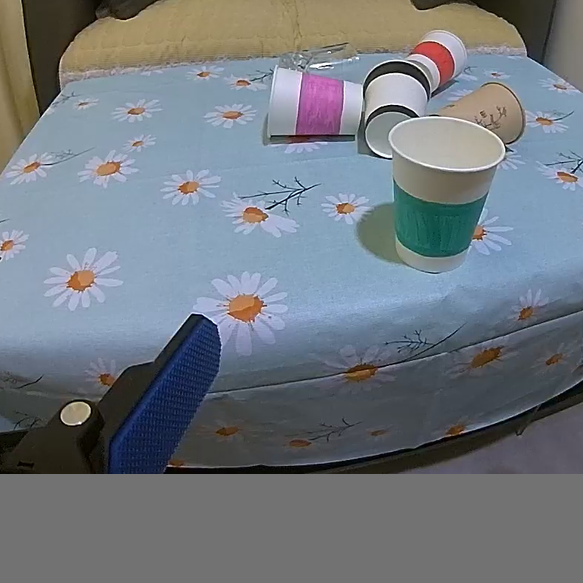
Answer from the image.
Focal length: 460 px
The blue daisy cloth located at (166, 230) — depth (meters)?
0.362
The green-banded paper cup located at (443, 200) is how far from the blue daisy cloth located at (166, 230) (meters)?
0.217
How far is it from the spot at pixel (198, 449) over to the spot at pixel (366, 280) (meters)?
0.228
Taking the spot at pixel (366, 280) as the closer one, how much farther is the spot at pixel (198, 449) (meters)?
0.070
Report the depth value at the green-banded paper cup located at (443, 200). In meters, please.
0.264
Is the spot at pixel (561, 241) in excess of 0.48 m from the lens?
No.
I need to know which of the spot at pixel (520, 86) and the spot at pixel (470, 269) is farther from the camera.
spot at pixel (520, 86)
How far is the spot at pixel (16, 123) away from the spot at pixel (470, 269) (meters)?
1.297
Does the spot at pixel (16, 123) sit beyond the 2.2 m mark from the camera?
No.
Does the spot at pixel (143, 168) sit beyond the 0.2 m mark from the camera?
Yes.
